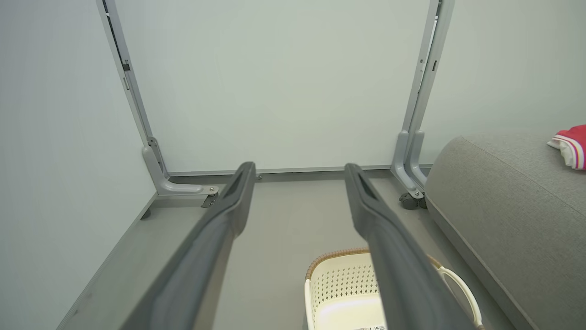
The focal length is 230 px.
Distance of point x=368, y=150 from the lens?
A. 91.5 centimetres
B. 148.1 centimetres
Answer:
A
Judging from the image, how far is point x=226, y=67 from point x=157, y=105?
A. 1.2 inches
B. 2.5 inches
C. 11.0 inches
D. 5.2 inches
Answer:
C
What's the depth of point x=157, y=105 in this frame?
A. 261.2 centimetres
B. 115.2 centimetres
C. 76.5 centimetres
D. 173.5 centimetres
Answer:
C
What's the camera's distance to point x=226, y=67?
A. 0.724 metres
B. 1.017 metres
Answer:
A
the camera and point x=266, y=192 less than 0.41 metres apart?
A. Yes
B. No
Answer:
B
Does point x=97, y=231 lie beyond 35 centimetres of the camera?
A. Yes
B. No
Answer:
A
